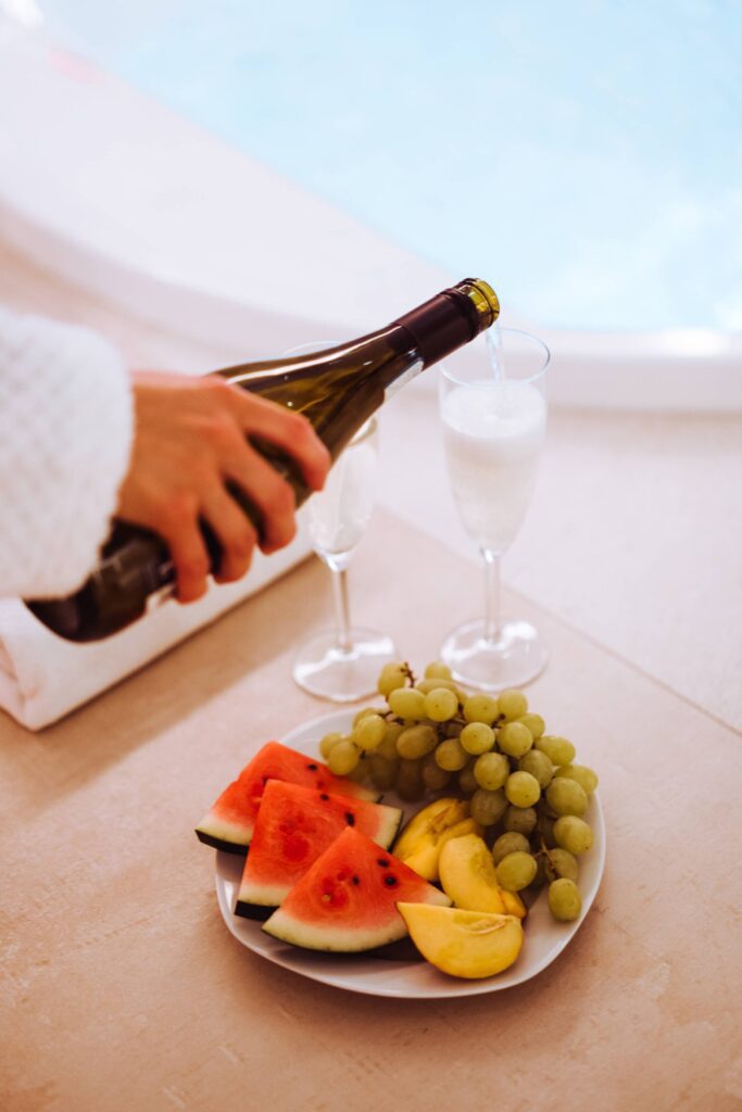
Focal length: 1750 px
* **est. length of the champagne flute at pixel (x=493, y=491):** 23.2 cm
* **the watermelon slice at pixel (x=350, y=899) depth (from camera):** 95.5 cm
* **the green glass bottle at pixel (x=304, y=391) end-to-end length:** 28.8 cm
